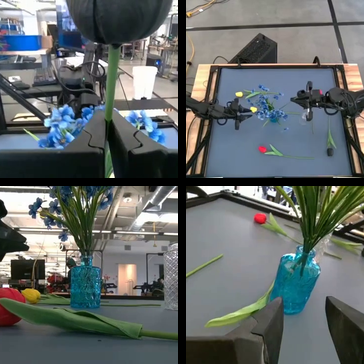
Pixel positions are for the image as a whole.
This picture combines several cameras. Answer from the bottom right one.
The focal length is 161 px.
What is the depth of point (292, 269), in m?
0.224
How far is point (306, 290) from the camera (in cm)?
23.7
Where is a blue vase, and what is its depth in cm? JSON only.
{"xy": [297, 285], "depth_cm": 22.9}
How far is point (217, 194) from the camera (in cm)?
60.9
